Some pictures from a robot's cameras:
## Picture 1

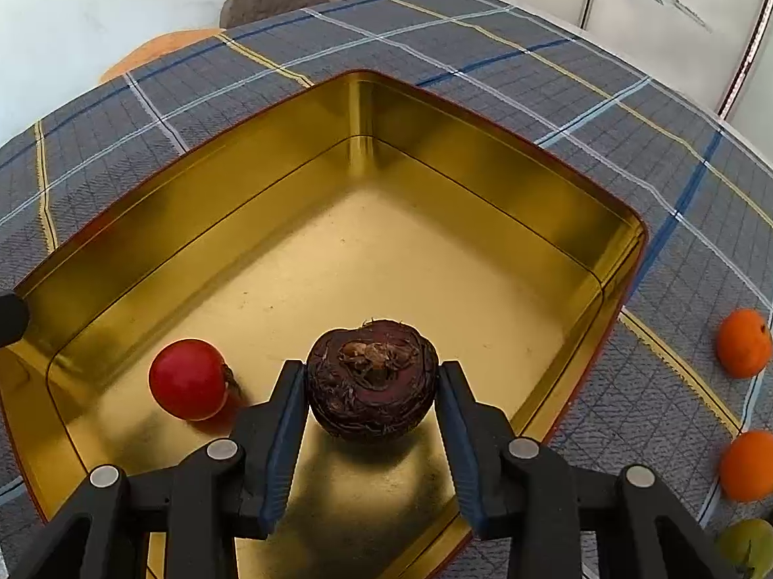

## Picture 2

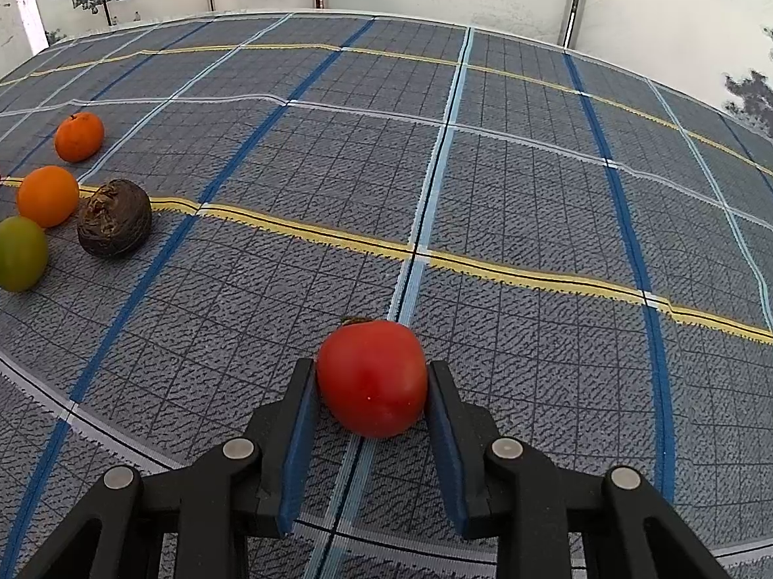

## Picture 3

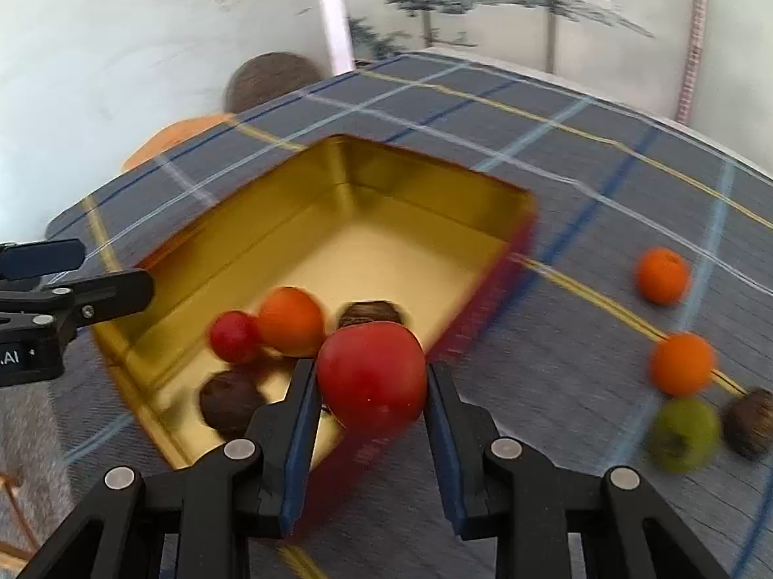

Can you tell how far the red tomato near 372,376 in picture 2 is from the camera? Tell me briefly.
The camera sees the red tomato near 372,376 in picture 2 at a depth of 100 mm.

